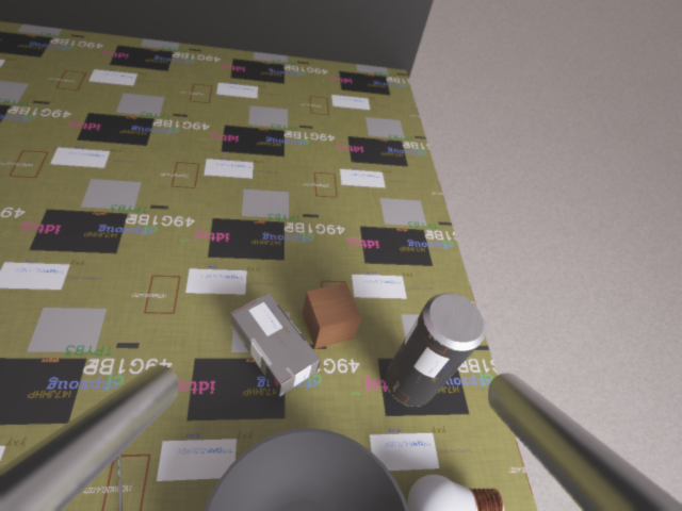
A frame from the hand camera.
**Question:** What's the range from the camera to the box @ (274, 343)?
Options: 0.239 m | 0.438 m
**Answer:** 0.438 m

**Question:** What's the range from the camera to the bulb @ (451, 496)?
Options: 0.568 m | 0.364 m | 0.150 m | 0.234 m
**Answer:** 0.364 m

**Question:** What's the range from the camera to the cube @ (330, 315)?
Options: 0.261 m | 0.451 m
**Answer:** 0.451 m

